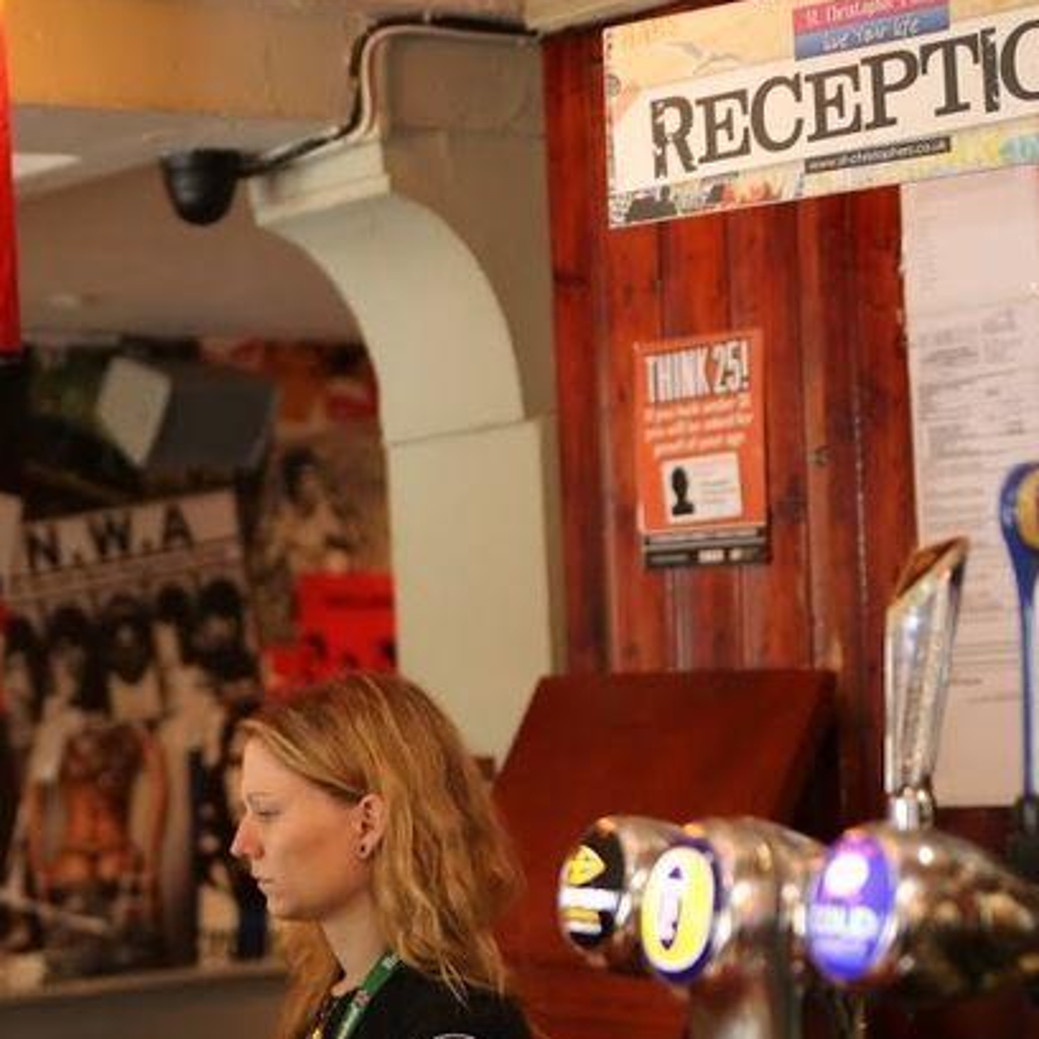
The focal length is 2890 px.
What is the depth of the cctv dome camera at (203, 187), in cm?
545.3
